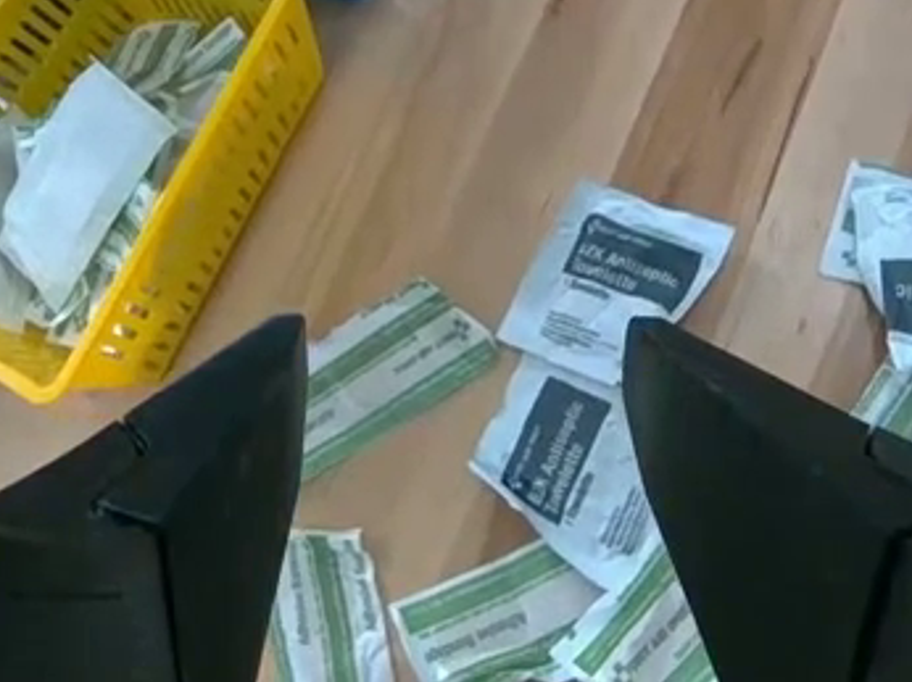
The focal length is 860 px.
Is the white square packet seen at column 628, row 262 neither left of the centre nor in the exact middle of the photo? yes
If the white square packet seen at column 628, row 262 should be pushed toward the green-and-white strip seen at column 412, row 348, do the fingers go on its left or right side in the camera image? right
